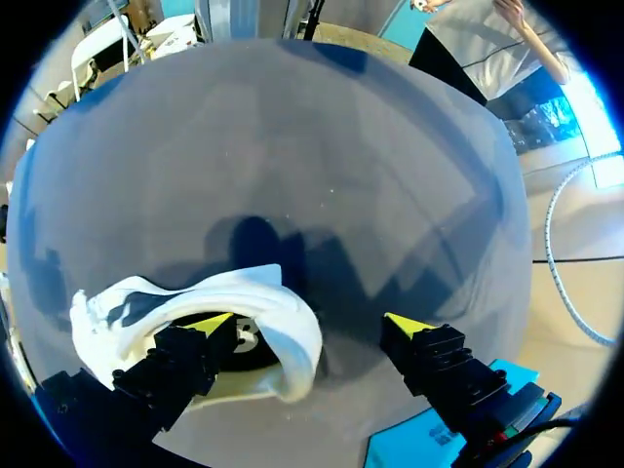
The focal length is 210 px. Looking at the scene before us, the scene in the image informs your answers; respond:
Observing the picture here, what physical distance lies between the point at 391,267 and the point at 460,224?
0.15 metres

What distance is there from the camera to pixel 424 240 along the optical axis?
232 mm

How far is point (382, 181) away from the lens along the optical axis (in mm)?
224

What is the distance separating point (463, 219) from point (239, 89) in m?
0.36

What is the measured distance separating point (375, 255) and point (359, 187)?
0.08 meters

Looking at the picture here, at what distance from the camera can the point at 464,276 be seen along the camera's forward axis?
247mm

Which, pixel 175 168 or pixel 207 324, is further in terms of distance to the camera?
pixel 175 168

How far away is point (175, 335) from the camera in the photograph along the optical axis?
67 millimetres

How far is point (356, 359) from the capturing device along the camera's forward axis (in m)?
0.20

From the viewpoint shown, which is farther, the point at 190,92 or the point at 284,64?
the point at 284,64

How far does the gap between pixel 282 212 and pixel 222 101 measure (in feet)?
0.52

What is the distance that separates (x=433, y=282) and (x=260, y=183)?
24.0 centimetres

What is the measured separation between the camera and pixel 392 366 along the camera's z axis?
213 mm

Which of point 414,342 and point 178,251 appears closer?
point 414,342

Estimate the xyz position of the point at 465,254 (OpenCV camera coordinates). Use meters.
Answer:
(0.236, 0.025, 0.249)

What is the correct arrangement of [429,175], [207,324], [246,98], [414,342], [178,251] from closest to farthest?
[414,342] → [207,324] → [178,251] → [246,98] → [429,175]

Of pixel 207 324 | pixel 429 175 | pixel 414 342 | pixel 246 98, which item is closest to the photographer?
pixel 414 342

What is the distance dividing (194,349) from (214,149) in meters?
0.20

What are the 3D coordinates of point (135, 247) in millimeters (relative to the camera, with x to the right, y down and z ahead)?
(-189, 9, 163)

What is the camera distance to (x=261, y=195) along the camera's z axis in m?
0.20

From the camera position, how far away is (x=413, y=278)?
22.5cm

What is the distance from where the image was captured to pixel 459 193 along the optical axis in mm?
255

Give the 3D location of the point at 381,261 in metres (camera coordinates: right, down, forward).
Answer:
(0.078, 0.025, 0.217)
